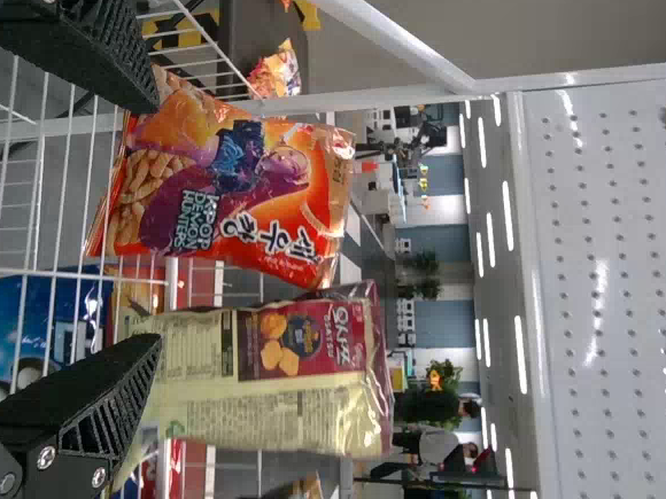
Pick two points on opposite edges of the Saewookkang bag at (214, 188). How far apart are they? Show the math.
Real size ≈ 20.6 cm
Edge pixels: (116, 158), (342, 227)
Size in the image = √((342 - 116)² + (227 - 158)²) = 236 px
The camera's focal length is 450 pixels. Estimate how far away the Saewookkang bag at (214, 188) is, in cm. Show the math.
Distance from the camera = focal length × real size / size in the image = 450 × 20.6 / 236 = 39.3 cm
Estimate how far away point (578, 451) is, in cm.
36.5
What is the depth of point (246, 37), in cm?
119.3
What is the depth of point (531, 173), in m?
0.408
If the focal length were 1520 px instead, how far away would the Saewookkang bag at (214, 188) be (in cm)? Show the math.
Distance from the camera = focal length × real size / size in the image = 1520 × 20.6 / 236 = 132.7 cm
